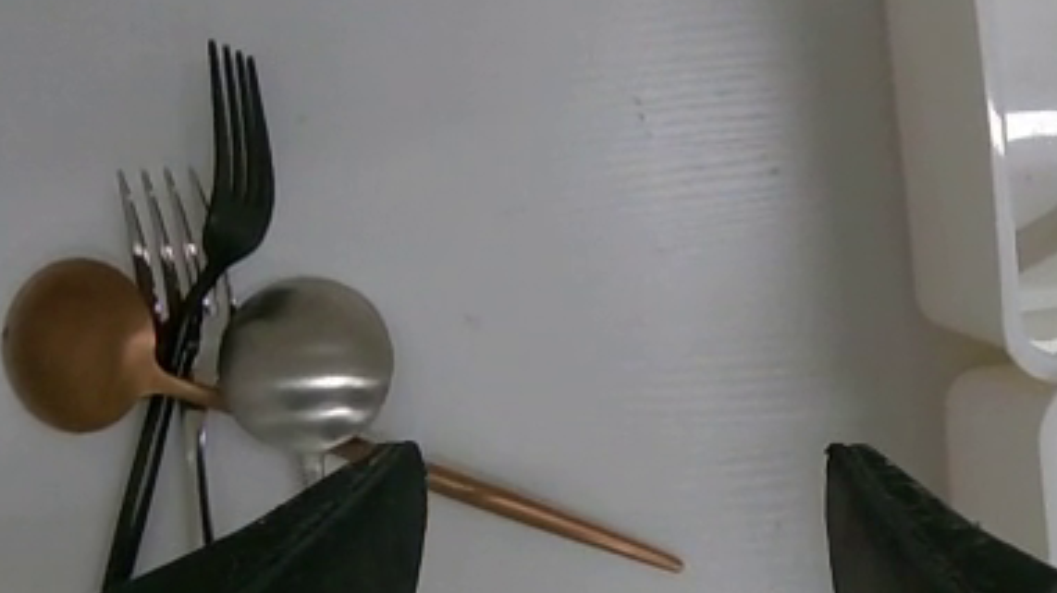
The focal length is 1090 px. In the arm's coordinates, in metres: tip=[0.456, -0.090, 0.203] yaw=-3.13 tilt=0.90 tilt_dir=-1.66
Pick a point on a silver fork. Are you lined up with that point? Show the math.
Silver fork: at (181, 261)
Going straight down, the gripper lands at: (562, 406)
Error right in the image ≈ -0.110 m
Error up in the image ≈ 0.043 m
Image right, in the arm's axes = (cos(yaw), sin(yaw)) = (cos(-3.13), sin(-3.13)) = (-1.000, -0.012)
Image up, in the arm's axes = (-sin(yaw), cos(yaw)) = (0.012, -1.000)
Move = error right · image right + error up · image up = -0.110 · (-1.000, -0.012) + 0.043 · (0.012, -1.000) = (0.111, -0.042) m
Target = tip + move = (0.456, -0.090) + (0.111, -0.042) = (0.567, -0.132) m
Distance to move = √(0.111² + (-0.042)²) = 0.119 m
Lined up (within 0.02 m)? 0.119 ≥ 0.02, so no
